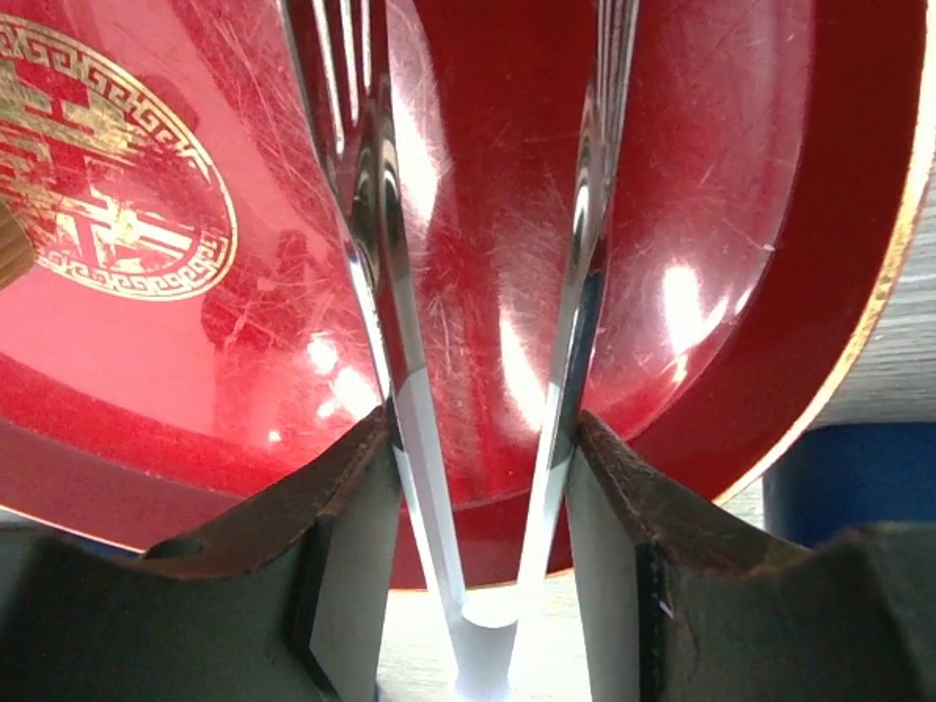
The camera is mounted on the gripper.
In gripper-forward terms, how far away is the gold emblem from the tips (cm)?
That'd be 3.2 centimetres.
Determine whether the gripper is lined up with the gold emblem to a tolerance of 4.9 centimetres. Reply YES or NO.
NO
